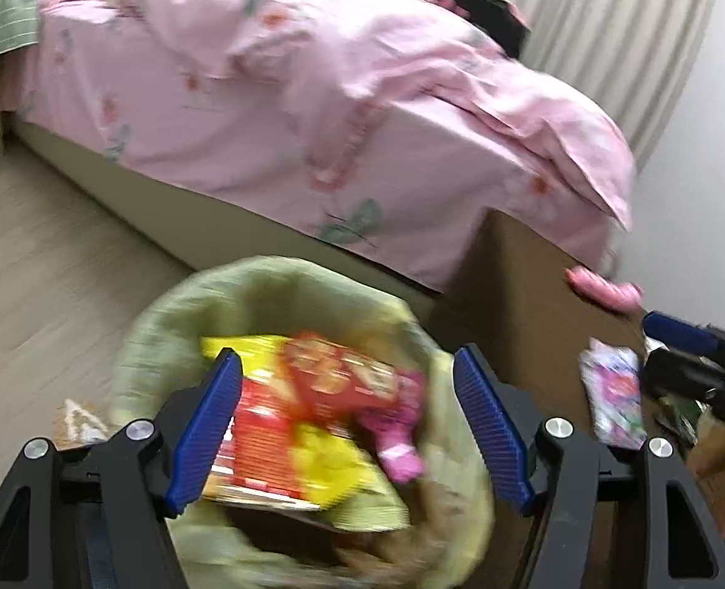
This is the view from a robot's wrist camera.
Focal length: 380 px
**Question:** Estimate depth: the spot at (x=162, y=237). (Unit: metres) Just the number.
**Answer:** 0.823

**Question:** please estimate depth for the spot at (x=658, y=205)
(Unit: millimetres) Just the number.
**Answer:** 1454

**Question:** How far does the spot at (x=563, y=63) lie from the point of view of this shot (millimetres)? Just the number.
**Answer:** 1638

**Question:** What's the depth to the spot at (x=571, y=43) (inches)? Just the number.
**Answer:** 61.2

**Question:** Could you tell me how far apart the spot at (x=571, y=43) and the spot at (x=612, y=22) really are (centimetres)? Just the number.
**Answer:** 32.0

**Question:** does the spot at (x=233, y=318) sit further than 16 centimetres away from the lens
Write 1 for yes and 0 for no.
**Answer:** 1

